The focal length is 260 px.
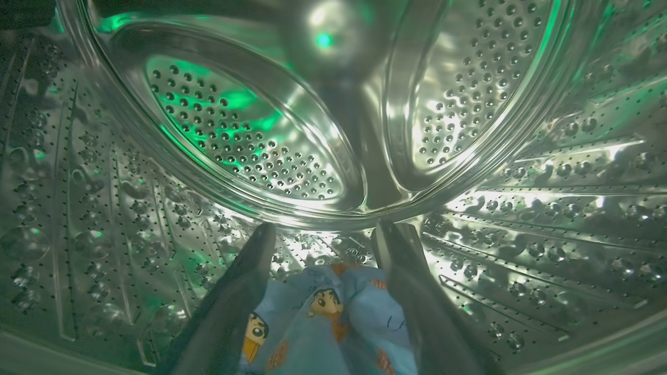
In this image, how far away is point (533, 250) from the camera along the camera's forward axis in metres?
0.251

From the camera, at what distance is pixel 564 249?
22.8 centimetres

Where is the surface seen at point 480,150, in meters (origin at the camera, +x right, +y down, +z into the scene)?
(0.206, -0.039, 0.351)

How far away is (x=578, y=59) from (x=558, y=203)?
0.155 m

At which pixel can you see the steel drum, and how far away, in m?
[250, 141], 0.358 m

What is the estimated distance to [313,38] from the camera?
0.258 meters

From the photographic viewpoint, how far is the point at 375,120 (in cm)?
30.8

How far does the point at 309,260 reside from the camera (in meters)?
0.357

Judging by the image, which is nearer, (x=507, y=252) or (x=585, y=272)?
(x=585, y=272)

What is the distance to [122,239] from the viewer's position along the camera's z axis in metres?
0.246

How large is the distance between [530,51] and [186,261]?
18.01 inches

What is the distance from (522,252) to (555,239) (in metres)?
0.032

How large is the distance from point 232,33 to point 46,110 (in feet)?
0.602

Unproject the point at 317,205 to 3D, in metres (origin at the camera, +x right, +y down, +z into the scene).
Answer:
(-0.021, 0.044, 0.414)

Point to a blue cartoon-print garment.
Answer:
(323, 322)

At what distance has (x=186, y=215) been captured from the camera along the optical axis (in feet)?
1.059

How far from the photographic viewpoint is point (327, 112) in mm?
303

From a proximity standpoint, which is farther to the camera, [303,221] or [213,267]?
[303,221]
